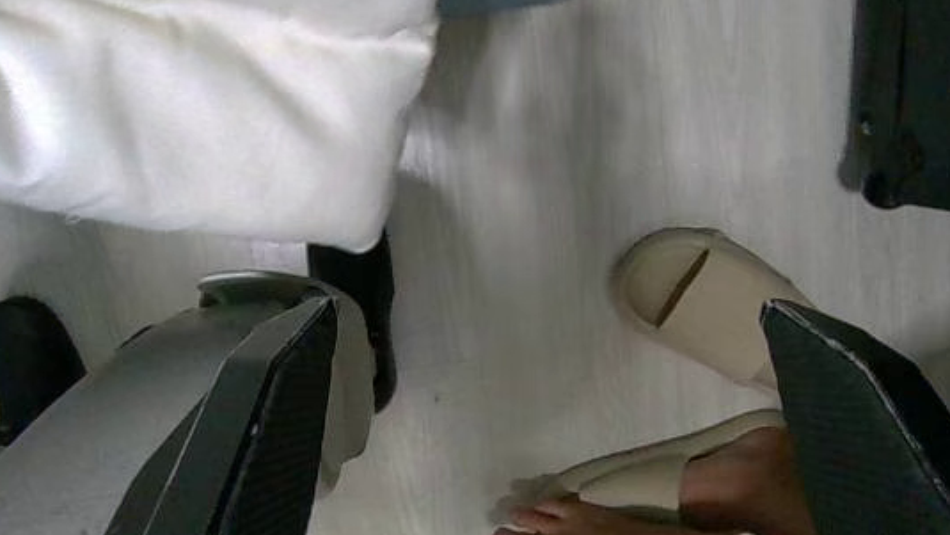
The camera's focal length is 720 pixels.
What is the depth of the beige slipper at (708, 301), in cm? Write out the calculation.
True span ~ 10.2 cm
Edge pixels: (682, 352), (737, 246)
Span in the image = sqrt((737 - 682)**2 + (352 - 246)**2) = 119 px
Depth = focal length * true span / span in the image = 720 * 10.2 / 119 = 61.7 cm
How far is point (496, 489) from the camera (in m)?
0.65
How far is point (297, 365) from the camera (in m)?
0.09
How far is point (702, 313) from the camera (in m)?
0.60
